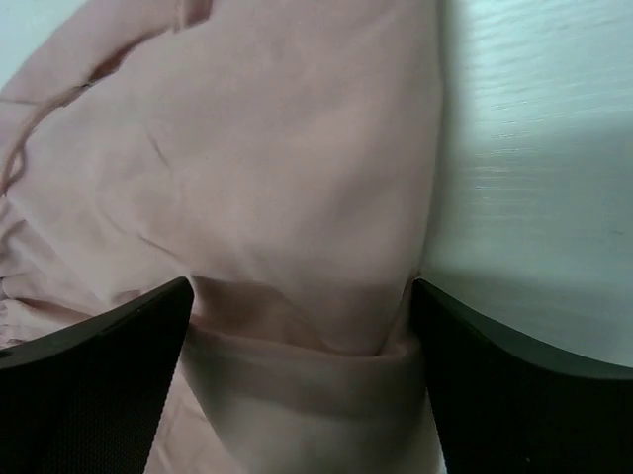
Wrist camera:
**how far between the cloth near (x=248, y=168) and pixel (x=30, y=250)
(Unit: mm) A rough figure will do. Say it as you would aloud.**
One hundred sixty-two millimetres.

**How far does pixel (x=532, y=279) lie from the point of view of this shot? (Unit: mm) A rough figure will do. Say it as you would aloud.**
One hundred twenty-six millimetres.

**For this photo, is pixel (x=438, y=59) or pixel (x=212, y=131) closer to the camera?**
Pixel (x=438, y=59).

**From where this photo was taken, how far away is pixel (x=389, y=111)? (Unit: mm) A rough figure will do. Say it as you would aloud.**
One hundred twenty-four millimetres.

